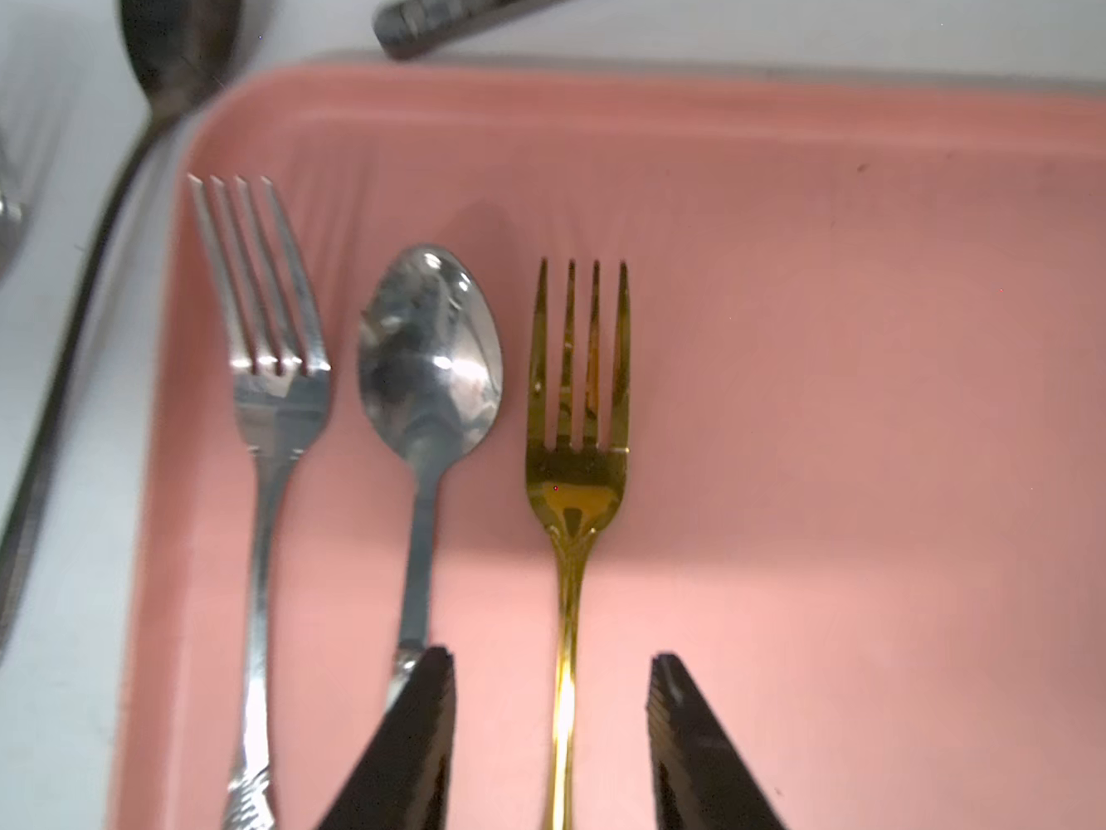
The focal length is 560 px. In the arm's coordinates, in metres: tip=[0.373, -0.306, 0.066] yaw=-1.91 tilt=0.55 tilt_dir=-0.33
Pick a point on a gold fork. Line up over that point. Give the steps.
Gold fork: at (573, 477)
Going straight down, the gripper lands at: (558, 580)
Error right in the image ≈ 0.004 m
Error up in the image ≈ 0.025 m
Image right, in the arm's axes = (cos(yaw), sin(yaw)) = (cos(-1.91), sin(-1.91)) = (-0.333, -0.943)
Image up, in the arm's axes = (-sin(yaw), cos(yaw)) = (0.943, -0.333)
Move = error right × image right + error up × image up = 0.004 × (-0.333, -0.943) + 0.025 × (0.943, -0.333) = (0.022, -0.012) m
New position = tip + move = (0.373, -0.306) + (0.022, -0.012) = (0.395, -0.318) m
Length of the move = √(0.022² + (-0.012)²) = 0.025 m
Lined up before the move (within 0.02 m)? 0.025 ≥ 0.02, so no
